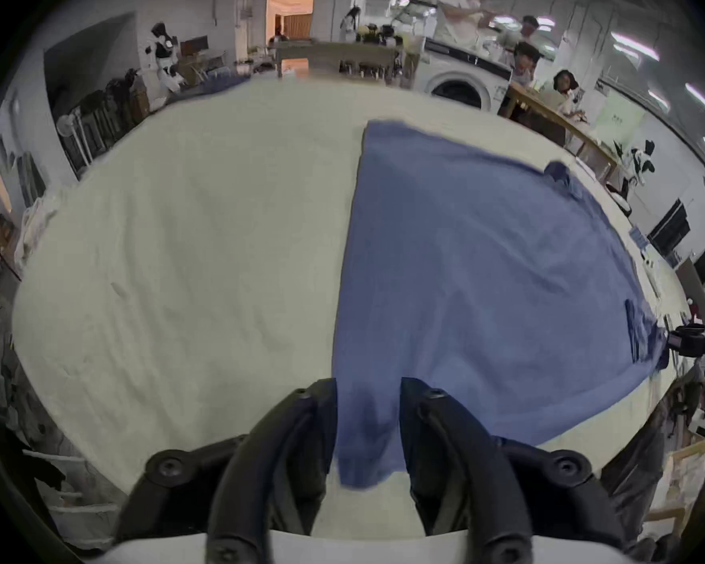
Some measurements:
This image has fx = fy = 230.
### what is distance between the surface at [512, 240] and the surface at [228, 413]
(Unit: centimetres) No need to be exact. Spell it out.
Thirty-four centimetres

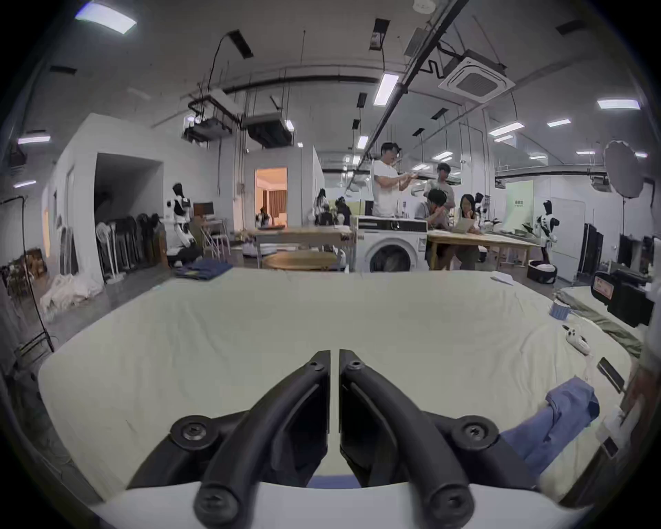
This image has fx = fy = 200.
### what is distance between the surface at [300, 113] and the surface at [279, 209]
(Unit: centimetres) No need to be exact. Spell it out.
Four hundred twenty-four centimetres

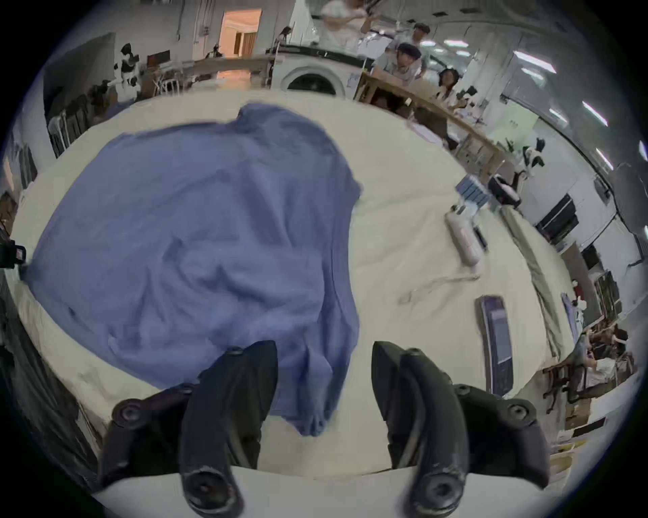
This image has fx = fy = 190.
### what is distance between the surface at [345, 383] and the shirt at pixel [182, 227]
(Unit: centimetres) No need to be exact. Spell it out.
Twenty-three centimetres

